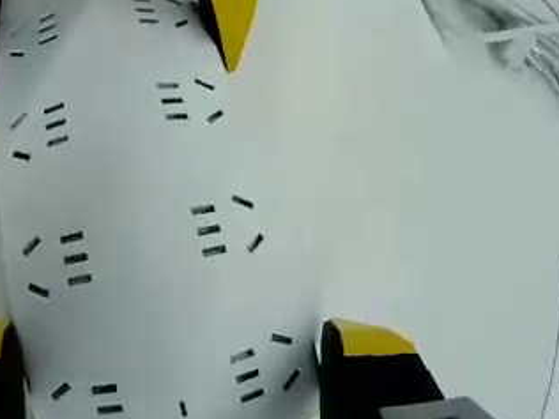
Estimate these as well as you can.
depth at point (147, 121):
0.12 m
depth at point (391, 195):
0.17 m
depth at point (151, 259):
0.10 m
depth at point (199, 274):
0.11 m
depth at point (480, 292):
0.18 m
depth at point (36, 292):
0.09 m
